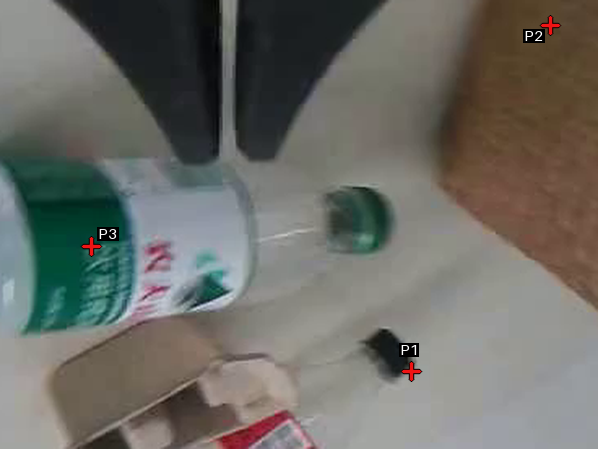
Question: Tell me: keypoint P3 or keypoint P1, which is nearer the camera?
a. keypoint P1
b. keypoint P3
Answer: b. keypoint P3

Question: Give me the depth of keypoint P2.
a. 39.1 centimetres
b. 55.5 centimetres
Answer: a. 39.1 centimetres

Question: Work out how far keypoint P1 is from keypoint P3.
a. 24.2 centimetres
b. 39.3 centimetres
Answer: b. 39.3 centimetres

